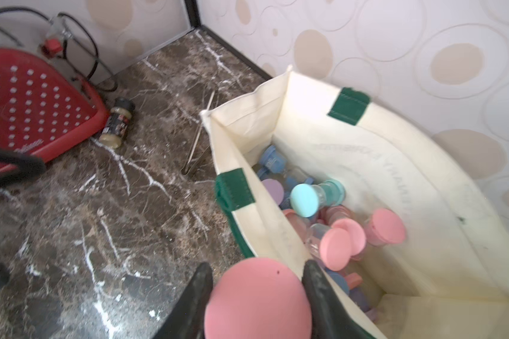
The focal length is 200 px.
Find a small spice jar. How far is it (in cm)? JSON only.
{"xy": [112, 135], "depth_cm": 42.2}
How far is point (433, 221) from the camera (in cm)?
22.5
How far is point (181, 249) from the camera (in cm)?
36.4
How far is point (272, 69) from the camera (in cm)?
57.2
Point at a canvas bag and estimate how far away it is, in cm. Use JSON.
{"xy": [458, 261], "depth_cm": 20.5}
